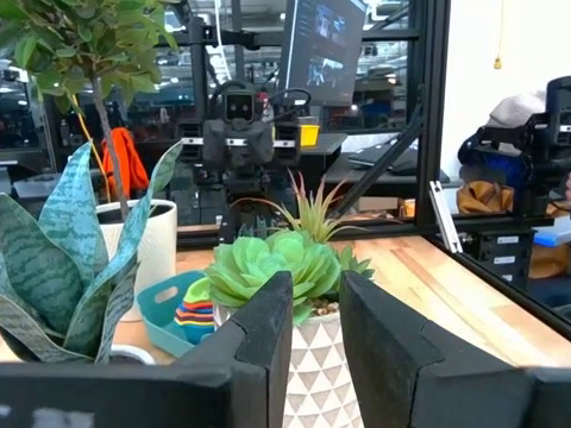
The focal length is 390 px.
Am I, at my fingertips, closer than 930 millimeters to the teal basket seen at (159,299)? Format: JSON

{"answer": true}

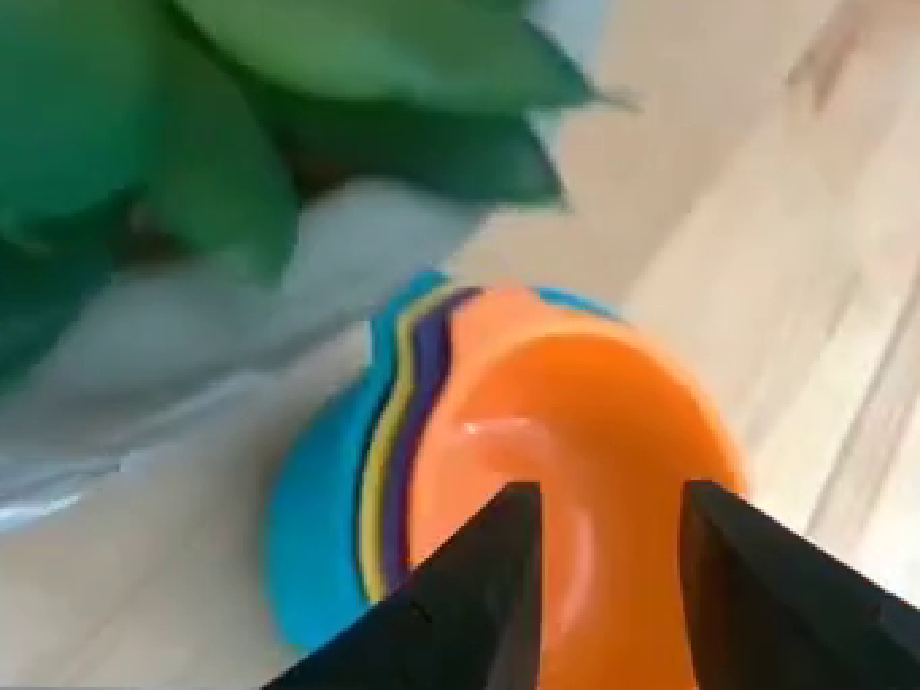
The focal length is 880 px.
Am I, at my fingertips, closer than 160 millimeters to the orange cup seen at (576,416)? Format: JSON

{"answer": true}

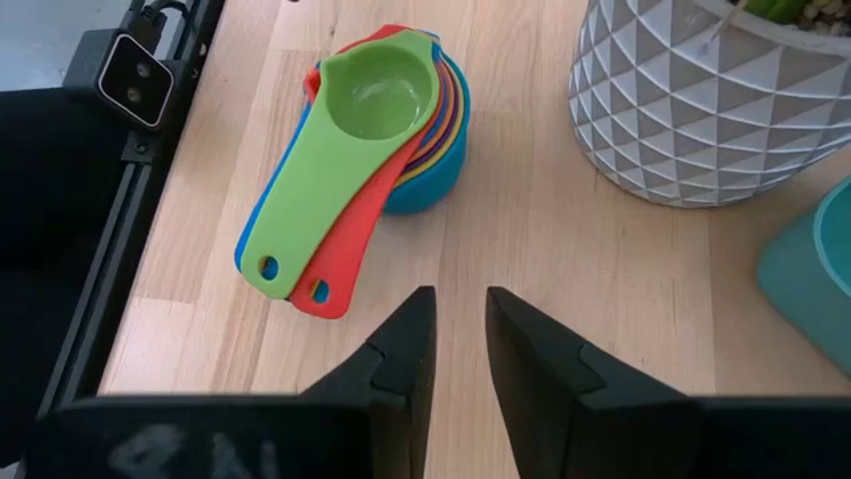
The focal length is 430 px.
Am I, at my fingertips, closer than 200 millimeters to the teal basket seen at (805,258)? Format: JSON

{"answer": true}

